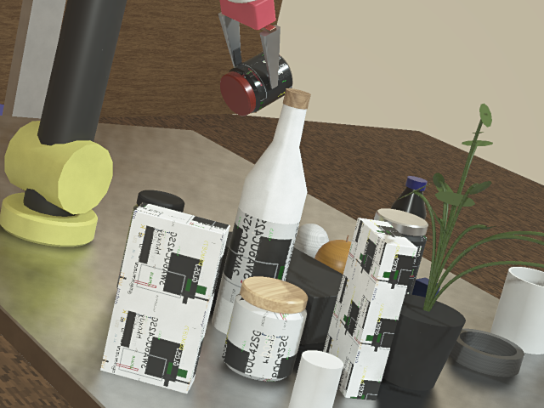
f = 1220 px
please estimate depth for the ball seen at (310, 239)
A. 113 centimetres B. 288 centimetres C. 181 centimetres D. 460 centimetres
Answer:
C
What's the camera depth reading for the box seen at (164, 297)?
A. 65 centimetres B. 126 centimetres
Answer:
B
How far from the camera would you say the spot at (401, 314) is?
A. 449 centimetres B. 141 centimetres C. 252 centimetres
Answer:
B
